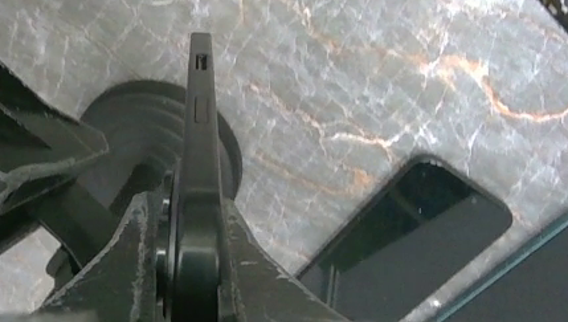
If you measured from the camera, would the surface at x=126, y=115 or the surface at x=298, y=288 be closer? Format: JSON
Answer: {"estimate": "surface at x=298, y=288"}
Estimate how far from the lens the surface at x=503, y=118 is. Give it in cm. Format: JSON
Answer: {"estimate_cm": 34}
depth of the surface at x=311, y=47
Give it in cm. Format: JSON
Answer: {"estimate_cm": 33}
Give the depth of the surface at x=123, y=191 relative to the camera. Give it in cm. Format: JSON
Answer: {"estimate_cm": 37}
